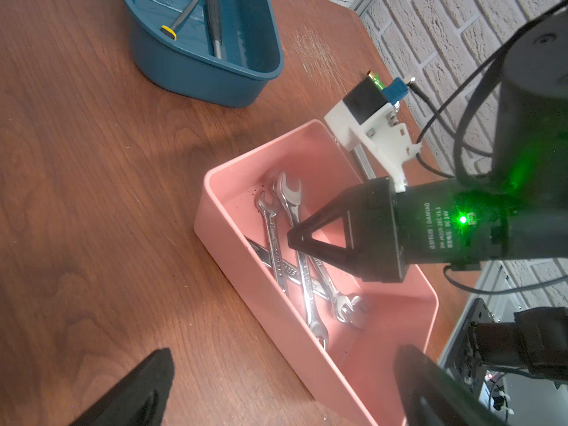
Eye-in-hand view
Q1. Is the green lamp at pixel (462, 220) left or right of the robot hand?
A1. right

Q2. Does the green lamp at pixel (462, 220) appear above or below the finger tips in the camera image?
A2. above

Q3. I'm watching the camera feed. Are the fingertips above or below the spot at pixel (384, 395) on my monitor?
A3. above

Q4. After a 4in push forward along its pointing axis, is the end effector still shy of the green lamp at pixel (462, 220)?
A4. no

